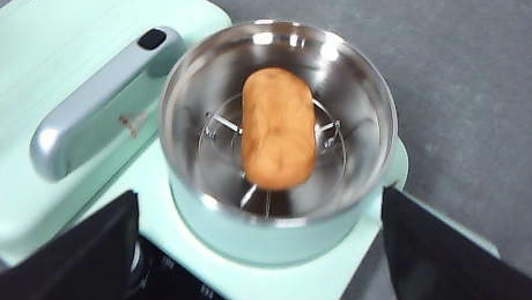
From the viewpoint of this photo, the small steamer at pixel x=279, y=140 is 13.0 inches away.
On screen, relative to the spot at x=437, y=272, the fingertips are higher.
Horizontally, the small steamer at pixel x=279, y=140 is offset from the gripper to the right.
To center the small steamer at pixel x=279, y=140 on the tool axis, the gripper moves 0.5 inches right and 3.3 inches down.
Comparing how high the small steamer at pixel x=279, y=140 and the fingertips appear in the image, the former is higher.
